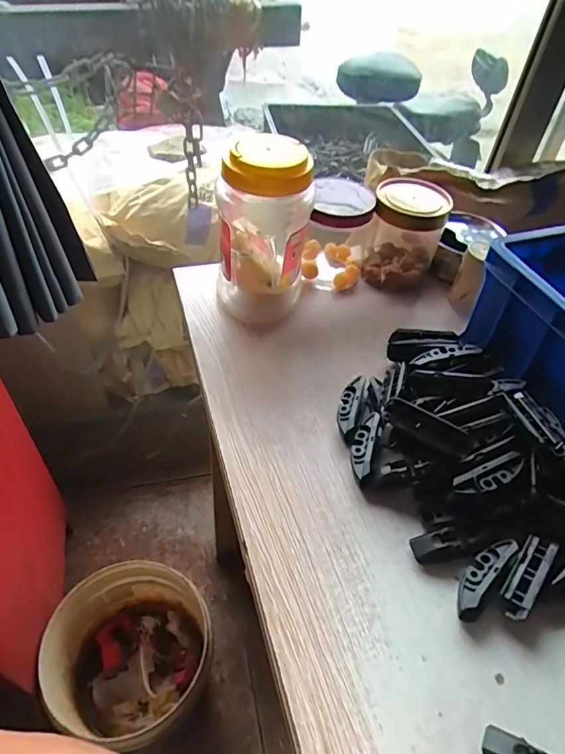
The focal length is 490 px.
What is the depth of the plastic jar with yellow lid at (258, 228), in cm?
52.0
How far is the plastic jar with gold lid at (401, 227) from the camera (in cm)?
59.1
